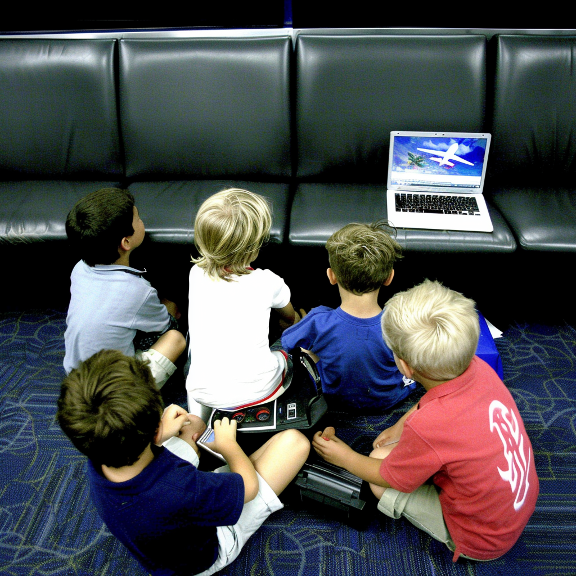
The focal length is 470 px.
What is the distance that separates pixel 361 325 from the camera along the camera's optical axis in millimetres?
1472

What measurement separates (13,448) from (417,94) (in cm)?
224

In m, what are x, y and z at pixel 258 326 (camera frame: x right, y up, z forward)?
(-0.09, -0.12, 1.46)

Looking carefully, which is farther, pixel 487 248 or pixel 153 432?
pixel 487 248

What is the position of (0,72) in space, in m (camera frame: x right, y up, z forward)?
(-1.44, 1.08, 2.35)

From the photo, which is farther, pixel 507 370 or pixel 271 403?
pixel 507 370

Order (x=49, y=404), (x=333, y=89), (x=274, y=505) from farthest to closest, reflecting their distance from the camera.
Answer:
(x=333, y=89), (x=49, y=404), (x=274, y=505)

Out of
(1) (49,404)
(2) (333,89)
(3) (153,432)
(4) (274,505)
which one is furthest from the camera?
(2) (333,89)

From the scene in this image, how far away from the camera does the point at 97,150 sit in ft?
7.88

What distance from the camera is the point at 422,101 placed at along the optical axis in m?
2.20

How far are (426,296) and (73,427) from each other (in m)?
0.81

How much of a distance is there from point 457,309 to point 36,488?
1.48 metres

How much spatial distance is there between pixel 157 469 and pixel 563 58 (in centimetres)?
237

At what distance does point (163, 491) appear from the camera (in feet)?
3.29

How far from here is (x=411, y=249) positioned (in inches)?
74.5

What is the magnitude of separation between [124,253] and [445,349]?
1.25 meters

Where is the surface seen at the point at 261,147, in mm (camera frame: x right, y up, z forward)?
(-132, 693, 2318)

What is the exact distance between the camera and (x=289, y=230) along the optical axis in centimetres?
198

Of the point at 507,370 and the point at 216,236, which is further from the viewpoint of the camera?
the point at 507,370

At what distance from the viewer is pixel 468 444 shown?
3.46 ft

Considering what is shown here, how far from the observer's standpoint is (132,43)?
229 cm

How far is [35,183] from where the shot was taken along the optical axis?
7.88 feet

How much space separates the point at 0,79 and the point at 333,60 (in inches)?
65.4
